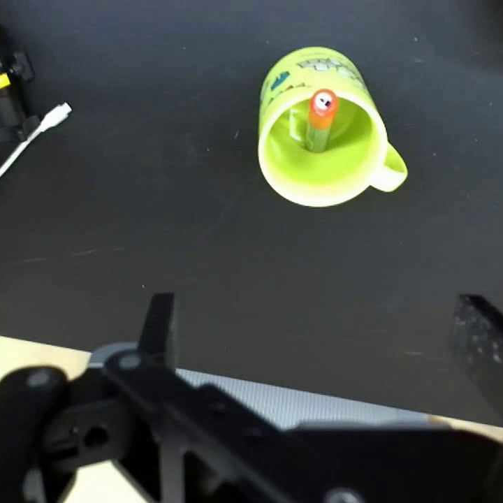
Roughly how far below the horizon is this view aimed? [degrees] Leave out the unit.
53

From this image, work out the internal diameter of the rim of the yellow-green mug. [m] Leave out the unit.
0.080

